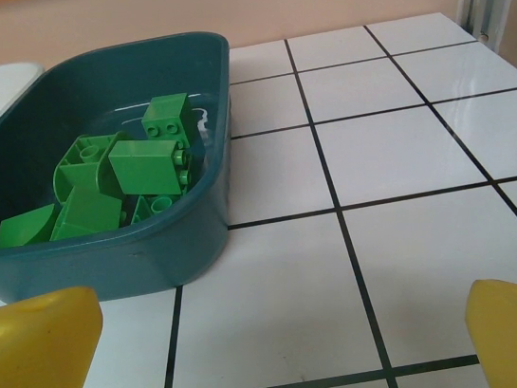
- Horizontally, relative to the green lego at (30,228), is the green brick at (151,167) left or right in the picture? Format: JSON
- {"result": "right"}
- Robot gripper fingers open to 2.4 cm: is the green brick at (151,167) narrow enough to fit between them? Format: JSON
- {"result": false}
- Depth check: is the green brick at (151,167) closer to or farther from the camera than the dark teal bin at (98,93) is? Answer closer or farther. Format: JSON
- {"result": "closer"}
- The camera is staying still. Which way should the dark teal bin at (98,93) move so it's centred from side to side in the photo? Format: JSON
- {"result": "right"}
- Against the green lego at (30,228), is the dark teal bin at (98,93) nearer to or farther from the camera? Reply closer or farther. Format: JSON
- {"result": "farther"}
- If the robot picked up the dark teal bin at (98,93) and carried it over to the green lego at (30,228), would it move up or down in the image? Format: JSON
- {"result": "down"}
